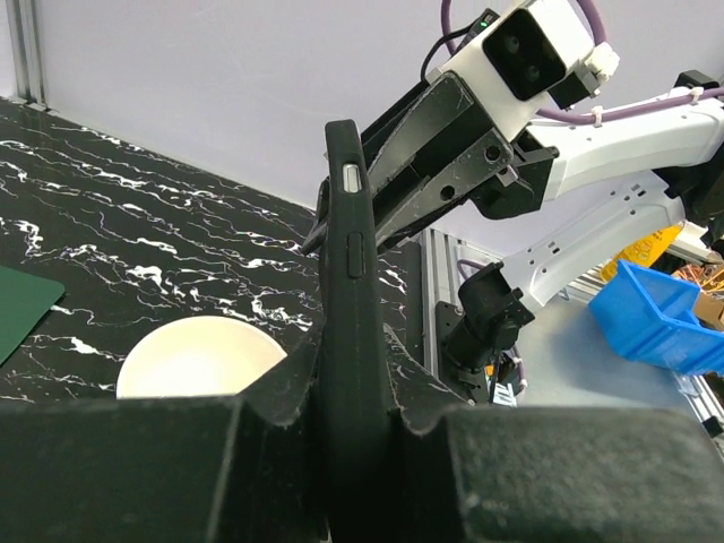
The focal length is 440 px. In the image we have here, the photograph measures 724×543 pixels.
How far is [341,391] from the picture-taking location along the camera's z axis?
0.252 ft

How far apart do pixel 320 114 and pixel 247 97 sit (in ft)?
0.41

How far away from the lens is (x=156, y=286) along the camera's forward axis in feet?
1.75

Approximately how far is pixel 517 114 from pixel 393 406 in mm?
219

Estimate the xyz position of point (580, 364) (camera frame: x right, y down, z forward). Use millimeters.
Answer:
(362, 149, 731)

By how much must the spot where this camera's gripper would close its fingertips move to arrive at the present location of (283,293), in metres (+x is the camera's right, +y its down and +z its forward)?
(-0.107, 0.005, 0.452)

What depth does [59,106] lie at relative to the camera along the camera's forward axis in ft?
2.49

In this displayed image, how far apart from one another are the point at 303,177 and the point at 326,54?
0.21 m

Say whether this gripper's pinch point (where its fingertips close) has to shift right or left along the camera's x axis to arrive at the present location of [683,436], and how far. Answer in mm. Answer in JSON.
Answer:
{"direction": "right", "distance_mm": 26}

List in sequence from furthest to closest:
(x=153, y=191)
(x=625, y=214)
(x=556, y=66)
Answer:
(x=153, y=191) → (x=625, y=214) → (x=556, y=66)

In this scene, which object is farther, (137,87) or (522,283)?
(137,87)

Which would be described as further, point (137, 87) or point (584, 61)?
point (137, 87)

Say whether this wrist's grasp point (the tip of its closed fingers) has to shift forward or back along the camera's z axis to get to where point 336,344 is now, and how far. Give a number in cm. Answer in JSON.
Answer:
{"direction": "back", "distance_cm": 6.5}

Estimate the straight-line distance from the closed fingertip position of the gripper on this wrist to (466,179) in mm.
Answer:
128

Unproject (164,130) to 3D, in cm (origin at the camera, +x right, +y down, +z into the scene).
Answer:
(-35.1, -25.5, 77.1)

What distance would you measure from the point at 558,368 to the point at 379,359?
2.324 ft

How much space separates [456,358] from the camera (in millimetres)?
601

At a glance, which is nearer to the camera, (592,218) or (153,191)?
(592,218)

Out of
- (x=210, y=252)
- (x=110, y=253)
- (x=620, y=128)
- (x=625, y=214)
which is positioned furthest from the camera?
(x=210, y=252)

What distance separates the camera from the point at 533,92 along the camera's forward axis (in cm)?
23.6

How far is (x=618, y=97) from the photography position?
2.288ft

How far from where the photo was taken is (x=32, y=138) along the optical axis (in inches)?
25.22

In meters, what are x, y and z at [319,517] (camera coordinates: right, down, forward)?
(-0.008, 0.042, 0.076)

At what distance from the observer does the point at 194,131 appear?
769 mm

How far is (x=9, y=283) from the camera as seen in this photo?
463mm

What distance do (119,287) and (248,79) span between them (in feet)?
1.30

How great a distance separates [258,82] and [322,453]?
74.3cm
